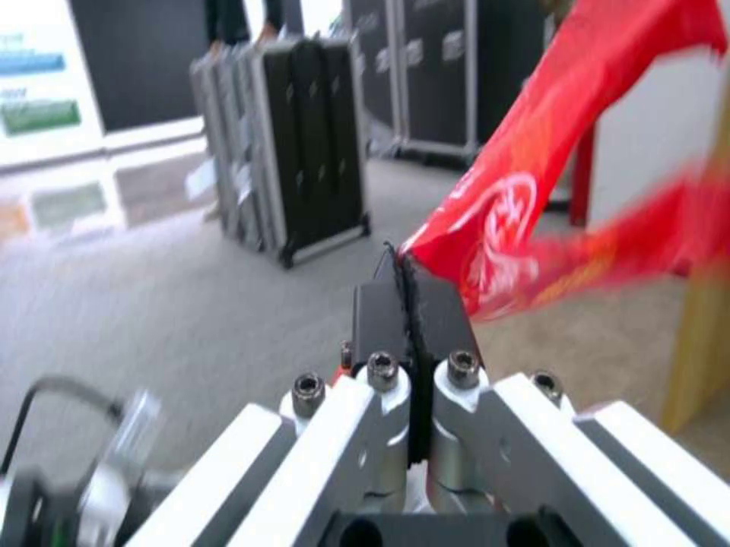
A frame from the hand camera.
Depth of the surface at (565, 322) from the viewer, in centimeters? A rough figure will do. About 106 centimeters
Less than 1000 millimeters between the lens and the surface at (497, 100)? Nope
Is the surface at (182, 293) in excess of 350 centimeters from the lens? Nope
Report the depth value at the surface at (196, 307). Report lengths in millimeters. About 1494 millimeters
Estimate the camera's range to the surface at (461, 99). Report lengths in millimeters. About 2413 millimeters
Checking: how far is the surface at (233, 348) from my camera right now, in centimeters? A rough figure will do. About 123 centimeters
